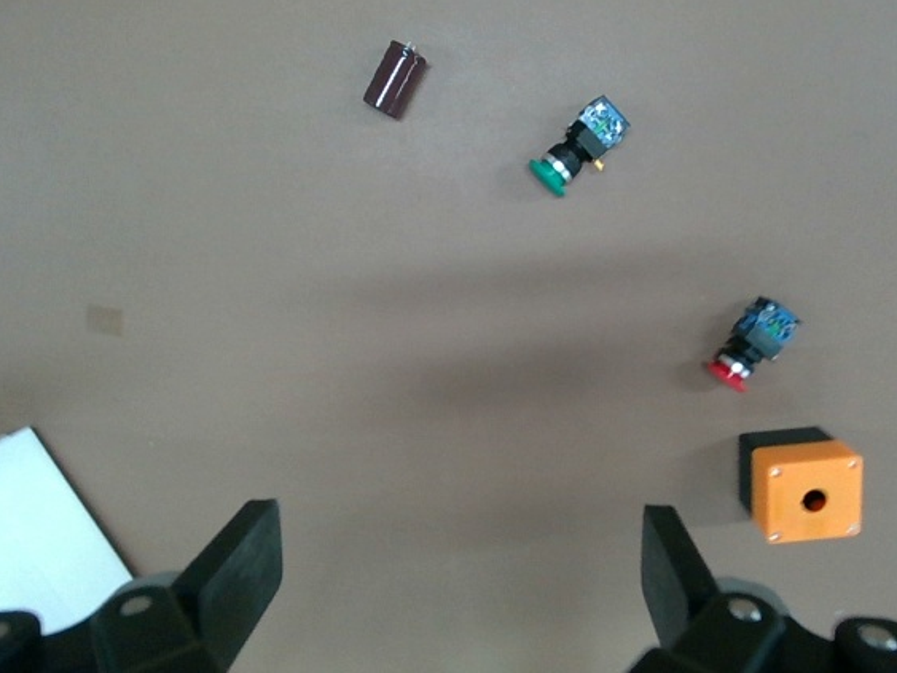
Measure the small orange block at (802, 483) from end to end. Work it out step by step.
True size ≈ 9.1 cm
Endpoints: (798, 430), (807, 540)
Size in pixels = √((807 - 798)² + (540 - 430)²) = 110 px
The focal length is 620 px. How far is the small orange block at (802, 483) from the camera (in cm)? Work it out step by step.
Depth = focal length · true size / size in pixels = 620 · 9.1 / 110 = 51.3 cm
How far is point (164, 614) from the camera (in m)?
0.106
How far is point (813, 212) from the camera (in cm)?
51.6
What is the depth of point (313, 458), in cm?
55.0
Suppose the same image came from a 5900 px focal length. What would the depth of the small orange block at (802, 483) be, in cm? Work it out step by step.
Depth = focal length · true size / size in pixels = 5900 · 9.1 / 110 = 488.1 cm
